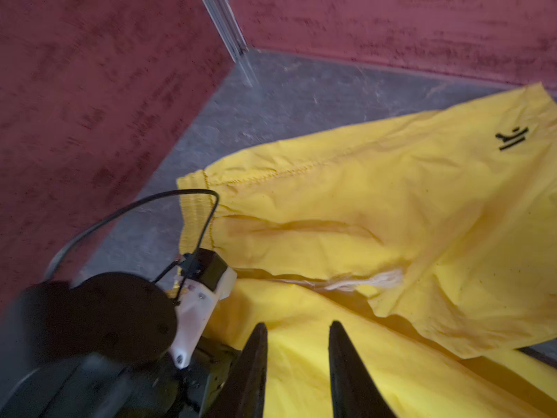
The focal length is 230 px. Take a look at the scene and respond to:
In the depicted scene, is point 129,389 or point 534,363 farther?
point 534,363

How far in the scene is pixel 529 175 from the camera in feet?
0.797

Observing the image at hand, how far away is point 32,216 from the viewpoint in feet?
1.408

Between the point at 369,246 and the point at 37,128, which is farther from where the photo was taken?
the point at 37,128

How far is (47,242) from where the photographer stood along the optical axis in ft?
1.512

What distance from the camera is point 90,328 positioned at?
0.398 ft

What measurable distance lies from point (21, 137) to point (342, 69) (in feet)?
1.757

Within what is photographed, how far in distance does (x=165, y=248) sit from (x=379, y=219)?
34.5 cm

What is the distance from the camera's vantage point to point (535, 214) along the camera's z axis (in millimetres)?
230

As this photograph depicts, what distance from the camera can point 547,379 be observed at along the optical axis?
18.8 cm

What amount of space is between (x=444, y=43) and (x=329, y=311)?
0.405m

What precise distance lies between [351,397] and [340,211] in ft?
0.918

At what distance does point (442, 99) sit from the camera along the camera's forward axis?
338 mm

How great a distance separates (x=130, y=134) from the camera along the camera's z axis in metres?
0.500

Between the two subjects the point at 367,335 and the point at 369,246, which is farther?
the point at 369,246

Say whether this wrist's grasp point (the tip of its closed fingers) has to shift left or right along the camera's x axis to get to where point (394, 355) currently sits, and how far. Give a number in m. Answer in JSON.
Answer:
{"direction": "right", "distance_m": 0.106}

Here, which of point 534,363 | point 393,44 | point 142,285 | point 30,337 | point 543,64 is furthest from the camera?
point 393,44

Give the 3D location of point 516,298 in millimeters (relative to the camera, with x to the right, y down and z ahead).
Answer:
(232, 82, 213)

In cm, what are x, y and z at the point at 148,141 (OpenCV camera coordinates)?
(-28.2, -13.8, 53.1)

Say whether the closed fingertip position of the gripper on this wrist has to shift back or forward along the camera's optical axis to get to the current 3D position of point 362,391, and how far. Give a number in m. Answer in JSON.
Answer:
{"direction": "back", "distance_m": 0.034}

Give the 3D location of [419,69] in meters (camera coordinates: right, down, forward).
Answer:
(0.242, -0.223, 0.378)

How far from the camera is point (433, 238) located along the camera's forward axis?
0.266 metres

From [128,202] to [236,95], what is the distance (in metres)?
0.326

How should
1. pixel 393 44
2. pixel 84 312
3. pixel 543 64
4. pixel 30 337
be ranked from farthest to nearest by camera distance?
1. pixel 393 44
2. pixel 543 64
3. pixel 84 312
4. pixel 30 337

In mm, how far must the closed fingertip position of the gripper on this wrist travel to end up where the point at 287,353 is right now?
201

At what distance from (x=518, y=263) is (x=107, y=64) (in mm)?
652

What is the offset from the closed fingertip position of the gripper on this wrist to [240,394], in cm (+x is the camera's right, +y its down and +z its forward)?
(-1.5, -0.3, -3.2)
